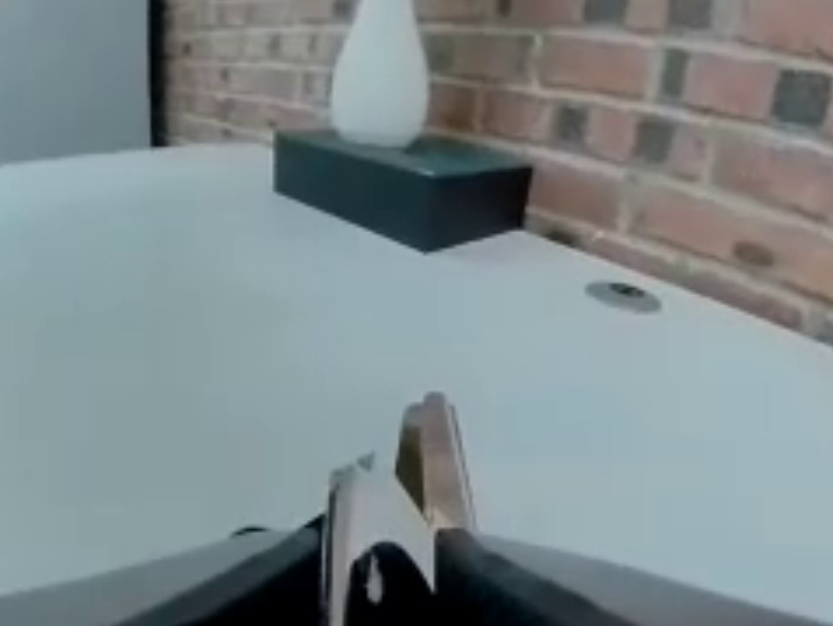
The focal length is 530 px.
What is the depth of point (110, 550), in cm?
16.4
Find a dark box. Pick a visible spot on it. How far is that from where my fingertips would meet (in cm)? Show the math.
Where the fingertips would meet: at (348, 516), depth ≈ 10.7 cm
Dark box: at (428, 194), depth ≈ 44.5 cm
Ahead = object depth - fingertip depth = 44.5 - 10.7 = 33.8 cm
Right of the fingertips ≈ 4.7 cm
Down from the fingertips ≈ -11.6 cm
Total distance = √(ahead² + right² + down²) = √(33.8² + 4.7² + (-11.6)²) = 36.0 cm
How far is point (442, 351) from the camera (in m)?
0.31
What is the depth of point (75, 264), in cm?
38.8
